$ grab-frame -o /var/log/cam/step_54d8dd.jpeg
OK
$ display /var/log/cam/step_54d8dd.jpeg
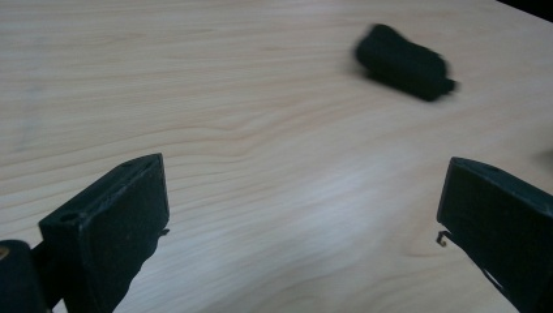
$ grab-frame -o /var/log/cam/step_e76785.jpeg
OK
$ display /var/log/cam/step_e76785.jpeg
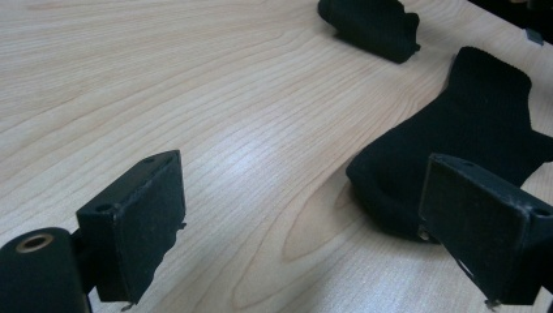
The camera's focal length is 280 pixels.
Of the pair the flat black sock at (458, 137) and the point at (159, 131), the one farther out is the flat black sock at (458, 137).
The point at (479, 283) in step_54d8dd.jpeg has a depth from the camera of 137 millimetres.
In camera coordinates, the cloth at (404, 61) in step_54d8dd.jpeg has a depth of 245 millimetres.
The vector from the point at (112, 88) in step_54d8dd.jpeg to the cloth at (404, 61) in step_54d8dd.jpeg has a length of 240 millimetres.
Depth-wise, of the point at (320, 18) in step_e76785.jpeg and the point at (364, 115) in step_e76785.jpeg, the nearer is the point at (364, 115) in step_e76785.jpeg.
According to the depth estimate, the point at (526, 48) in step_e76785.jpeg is 366 millimetres from the camera.
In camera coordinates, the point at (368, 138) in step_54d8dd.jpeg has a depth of 205 millimetres.
